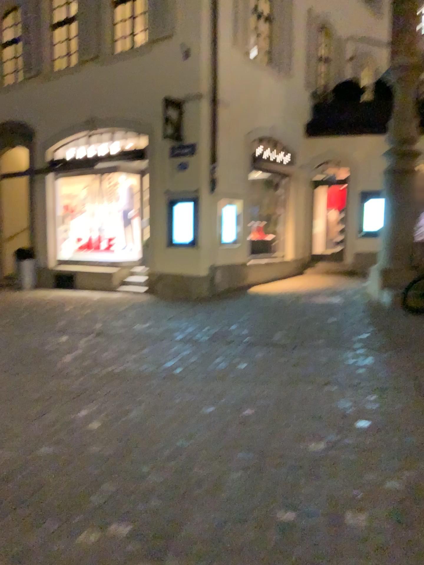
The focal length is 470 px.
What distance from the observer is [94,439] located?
118 inches

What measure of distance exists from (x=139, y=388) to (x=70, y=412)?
75 cm

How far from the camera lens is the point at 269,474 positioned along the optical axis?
2545 millimetres

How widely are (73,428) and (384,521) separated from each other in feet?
6.61

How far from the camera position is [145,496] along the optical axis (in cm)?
232

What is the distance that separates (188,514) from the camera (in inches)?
85.7

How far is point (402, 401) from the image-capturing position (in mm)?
3666

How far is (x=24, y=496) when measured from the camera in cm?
234

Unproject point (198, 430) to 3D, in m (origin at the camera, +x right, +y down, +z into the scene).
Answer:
(-0.08, 1.03, 3.14)

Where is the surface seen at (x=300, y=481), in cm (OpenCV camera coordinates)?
(47, 108, 247)

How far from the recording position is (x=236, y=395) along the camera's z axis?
3902 millimetres

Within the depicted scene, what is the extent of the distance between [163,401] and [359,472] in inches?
65.7

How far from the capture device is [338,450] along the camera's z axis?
283 cm

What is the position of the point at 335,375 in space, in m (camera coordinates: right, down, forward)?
(1.17, 0.93, 4.42)

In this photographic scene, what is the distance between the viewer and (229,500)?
229cm
